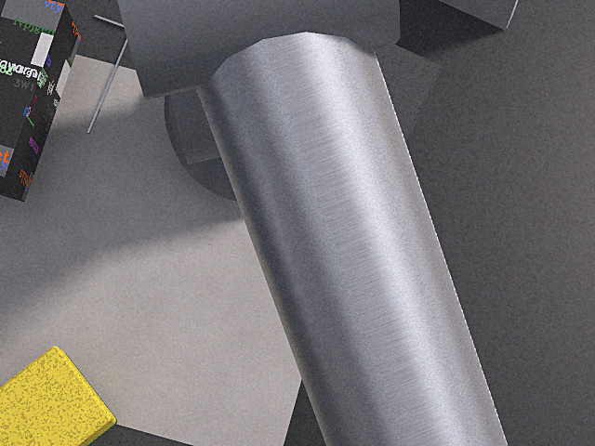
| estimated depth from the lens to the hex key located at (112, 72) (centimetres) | 115.0 |
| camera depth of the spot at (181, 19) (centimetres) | 60.6 |
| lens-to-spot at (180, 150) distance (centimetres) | 110.4 |
